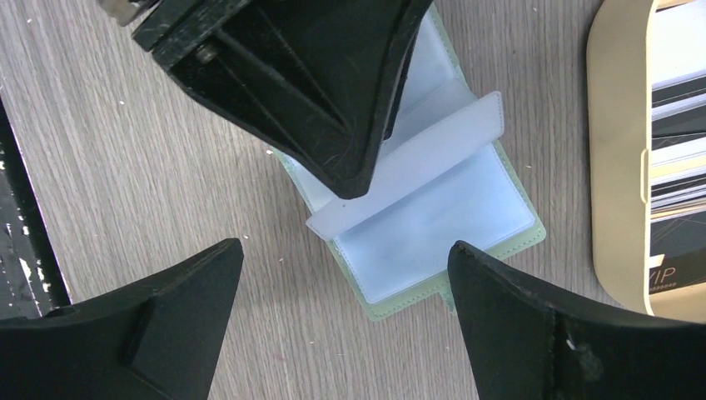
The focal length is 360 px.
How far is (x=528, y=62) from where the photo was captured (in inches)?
7.33

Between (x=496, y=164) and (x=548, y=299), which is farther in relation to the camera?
(x=496, y=164)

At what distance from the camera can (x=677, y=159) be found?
17.8 centimetres

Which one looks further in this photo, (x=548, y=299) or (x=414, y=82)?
(x=414, y=82)

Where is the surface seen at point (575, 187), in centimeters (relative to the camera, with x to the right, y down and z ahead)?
(12.9, -1.0, 20.3)

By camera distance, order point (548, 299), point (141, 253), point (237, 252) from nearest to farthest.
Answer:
point (548, 299) < point (237, 252) < point (141, 253)

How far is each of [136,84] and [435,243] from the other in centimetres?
17.2

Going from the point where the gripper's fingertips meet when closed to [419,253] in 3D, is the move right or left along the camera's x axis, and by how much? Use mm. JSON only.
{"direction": "right", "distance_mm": 40}

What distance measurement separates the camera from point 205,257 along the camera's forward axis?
0.12 meters

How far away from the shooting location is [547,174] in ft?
0.66

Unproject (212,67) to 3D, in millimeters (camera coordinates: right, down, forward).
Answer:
(-36, -37, 95)

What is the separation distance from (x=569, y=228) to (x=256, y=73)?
0.20 m

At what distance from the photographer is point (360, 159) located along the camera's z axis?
0.399ft

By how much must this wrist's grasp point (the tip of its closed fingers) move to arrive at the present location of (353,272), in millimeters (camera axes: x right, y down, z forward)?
(6, 18, 41)

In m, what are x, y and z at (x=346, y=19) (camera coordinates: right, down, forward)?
(0.000, -0.044, 0.085)

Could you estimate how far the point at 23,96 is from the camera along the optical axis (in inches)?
7.02

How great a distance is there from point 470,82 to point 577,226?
10.6 cm

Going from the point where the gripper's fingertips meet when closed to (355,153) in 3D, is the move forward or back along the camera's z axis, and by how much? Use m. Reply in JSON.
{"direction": "back", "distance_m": 0.030}

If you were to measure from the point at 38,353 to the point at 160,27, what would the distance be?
0.07 m

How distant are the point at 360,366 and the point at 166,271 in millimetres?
157

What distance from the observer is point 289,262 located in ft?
0.68

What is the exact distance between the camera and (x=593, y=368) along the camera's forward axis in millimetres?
62

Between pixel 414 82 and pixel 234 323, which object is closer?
pixel 414 82

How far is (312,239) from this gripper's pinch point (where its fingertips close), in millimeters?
56

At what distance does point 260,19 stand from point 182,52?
0.066ft

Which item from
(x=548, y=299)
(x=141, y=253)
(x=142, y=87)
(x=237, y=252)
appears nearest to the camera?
(x=548, y=299)

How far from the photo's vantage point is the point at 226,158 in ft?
0.62
